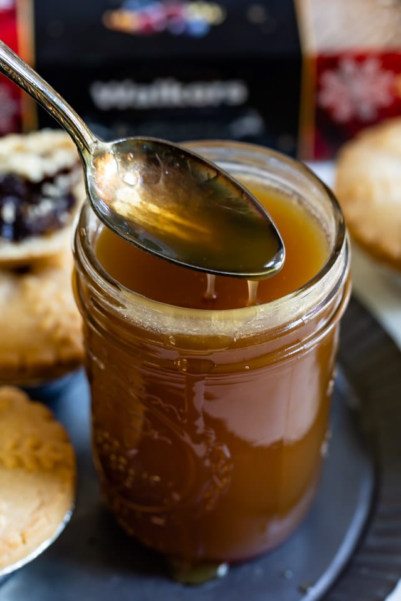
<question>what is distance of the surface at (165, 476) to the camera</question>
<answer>315 mm.</answer>
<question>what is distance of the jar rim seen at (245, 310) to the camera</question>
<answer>278 mm.</answer>
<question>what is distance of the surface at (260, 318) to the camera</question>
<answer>281 mm.</answer>
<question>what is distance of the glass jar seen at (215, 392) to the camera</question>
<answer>292 mm.</answer>
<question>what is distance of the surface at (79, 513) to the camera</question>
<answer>354 mm.</answer>
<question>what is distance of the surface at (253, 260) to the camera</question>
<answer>291 mm.</answer>
